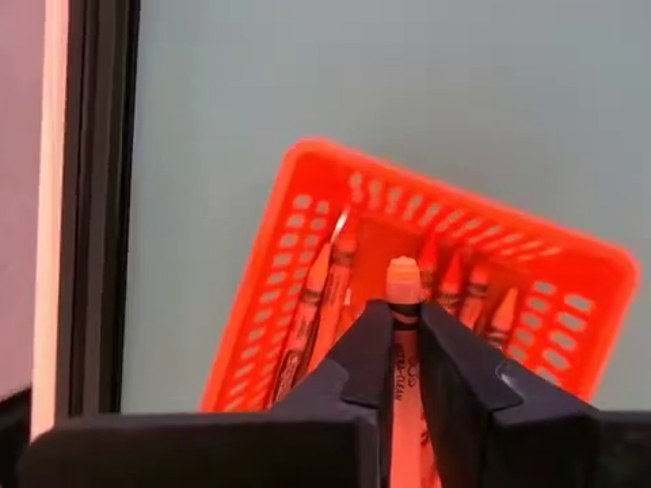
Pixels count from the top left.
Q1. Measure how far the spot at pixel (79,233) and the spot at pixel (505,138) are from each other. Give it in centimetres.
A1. 17.1

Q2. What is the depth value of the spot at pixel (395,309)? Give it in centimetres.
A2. 9.7

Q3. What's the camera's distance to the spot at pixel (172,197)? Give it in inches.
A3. 7.3

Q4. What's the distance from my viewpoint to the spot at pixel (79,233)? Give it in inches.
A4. 7.2

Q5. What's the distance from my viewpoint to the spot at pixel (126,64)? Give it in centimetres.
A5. 18.4

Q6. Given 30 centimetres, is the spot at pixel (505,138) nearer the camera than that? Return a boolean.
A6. True

